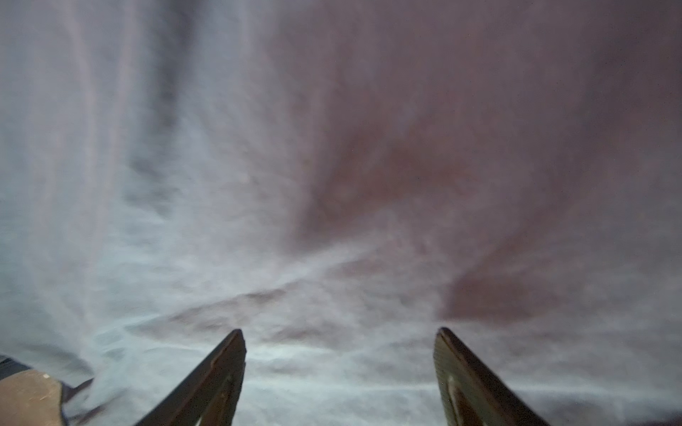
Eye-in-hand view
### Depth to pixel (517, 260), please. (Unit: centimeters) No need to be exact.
It's roughly 10 centimeters from the lens.

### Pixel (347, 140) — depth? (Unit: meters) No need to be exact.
Around 0.10 meters.

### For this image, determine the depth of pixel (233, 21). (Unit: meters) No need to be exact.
It's roughly 0.10 meters from the lens.

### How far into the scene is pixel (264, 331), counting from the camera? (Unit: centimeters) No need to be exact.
I'd estimate 15 centimeters.

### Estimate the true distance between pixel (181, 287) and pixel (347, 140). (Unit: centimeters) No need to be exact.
It's about 14 centimeters.

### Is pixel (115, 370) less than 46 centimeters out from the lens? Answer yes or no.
yes

